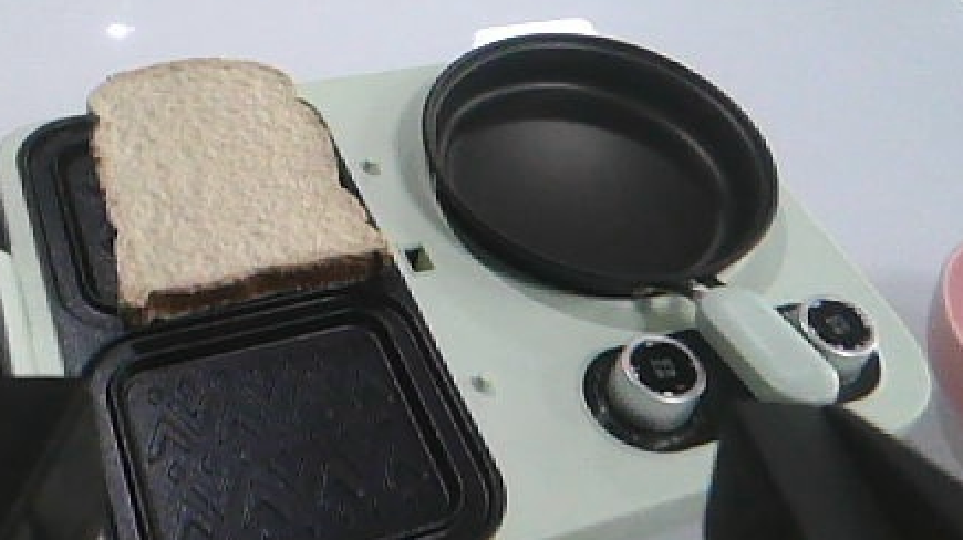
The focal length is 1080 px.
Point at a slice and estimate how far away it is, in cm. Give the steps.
Pixel: (231, 209)
Edges: (106, 202), (334, 157)
Size in pixels = √((334 − 106)² + (202 − 157)²) = 232 px
Physical size ≈ 9.7 cm
Depth = focal length × physical size / size in pixels = 1080 × 9.7 / 232 = 45.2 cm
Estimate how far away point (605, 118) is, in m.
0.547
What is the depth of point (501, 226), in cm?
45.0
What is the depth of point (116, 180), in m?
0.444
